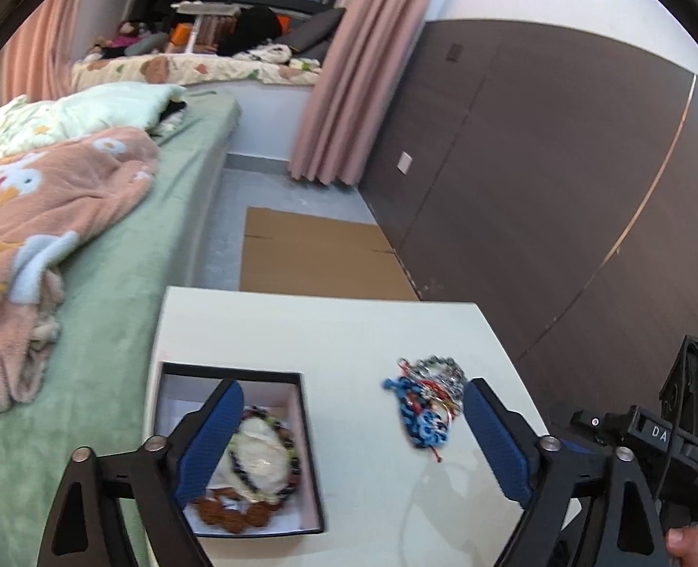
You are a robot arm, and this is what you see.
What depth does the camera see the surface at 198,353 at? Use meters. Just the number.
0.246
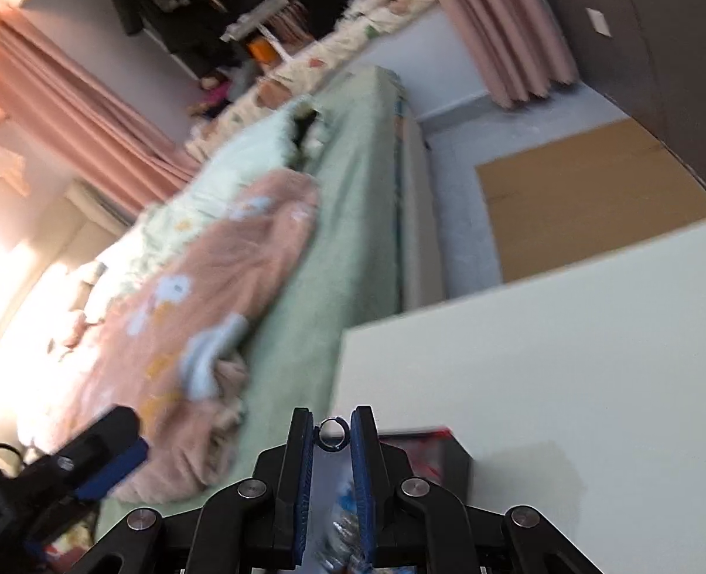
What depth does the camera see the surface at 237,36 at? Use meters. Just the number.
1.368
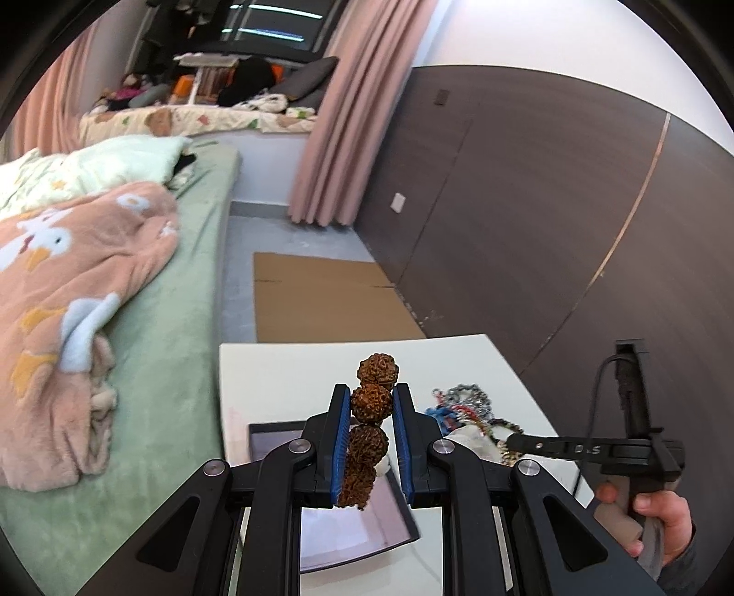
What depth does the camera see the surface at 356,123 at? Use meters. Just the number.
1.232
